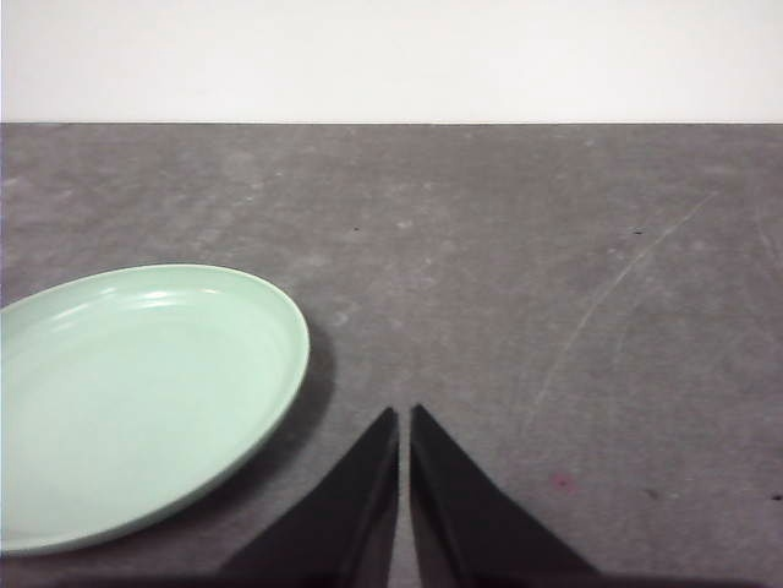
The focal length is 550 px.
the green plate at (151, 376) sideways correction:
13.9cm to the left
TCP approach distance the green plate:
16.5cm
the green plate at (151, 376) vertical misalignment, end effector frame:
8.2cm down
